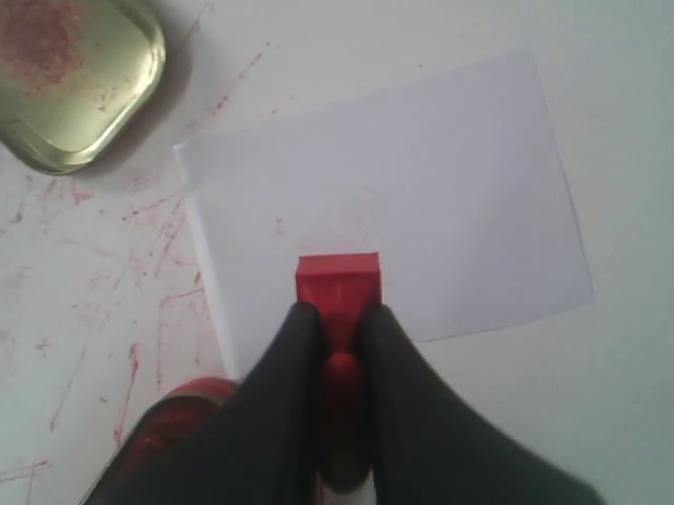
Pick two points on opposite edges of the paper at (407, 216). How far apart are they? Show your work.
Physical span: about 15.7 cm
Edge pixels: (204, 270), (564, 176)
Apparent span = sqrt((564 - 204)^2 + (270 - 176)^2) = 372 px
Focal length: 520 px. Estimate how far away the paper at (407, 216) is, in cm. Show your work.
Depth = focal length * physical span / apparent span = 520 * 15.7 / 372 = 21.9 cm
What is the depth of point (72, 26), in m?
0.235
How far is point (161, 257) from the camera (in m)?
0.228
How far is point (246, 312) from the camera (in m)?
0.224
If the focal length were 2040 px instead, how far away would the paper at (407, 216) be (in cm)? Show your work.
Depth = focal length * physical span / apparent span = 2040 * 15.7 / 372 = 86.1 cm
